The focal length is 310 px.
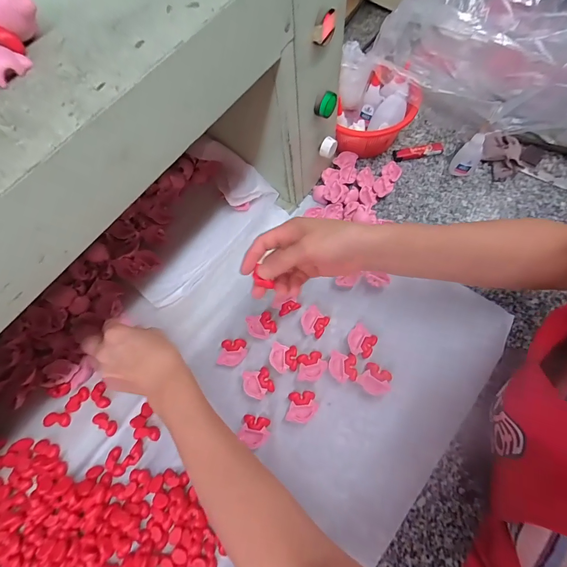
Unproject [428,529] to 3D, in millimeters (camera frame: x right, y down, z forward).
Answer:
(149, 252, 318)

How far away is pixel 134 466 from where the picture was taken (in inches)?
14.21

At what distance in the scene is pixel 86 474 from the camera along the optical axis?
13.99 inches

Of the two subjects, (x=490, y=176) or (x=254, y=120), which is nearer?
(x=254, y=120)

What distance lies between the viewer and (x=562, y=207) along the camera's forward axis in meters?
0.45

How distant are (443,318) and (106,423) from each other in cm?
42.9

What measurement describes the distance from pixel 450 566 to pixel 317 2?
1.783ft

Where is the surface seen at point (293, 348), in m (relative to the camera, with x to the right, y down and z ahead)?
(0.012, 0.082, 0.389)

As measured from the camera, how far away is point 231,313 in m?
0.41

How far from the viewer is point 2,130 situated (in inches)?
6.73

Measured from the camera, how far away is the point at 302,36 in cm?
27.9

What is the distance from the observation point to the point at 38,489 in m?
0.33

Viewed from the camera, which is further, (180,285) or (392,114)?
(392,114)

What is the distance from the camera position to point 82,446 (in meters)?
0.37

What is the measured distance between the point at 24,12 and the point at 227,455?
345 mm

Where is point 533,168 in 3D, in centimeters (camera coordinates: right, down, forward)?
(37.9, -17.4, 47.0)

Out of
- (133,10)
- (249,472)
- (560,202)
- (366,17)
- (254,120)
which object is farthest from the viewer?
(366,17)

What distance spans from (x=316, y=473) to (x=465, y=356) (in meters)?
0.22

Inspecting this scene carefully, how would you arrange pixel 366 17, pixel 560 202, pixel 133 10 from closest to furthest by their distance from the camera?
pixel 133 10, pixel 560 202, pixel 366 17

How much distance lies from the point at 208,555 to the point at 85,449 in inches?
7.36

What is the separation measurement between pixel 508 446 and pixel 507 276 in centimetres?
15.9

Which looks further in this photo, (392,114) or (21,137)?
(392,114)

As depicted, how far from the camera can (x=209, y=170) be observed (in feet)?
1.57
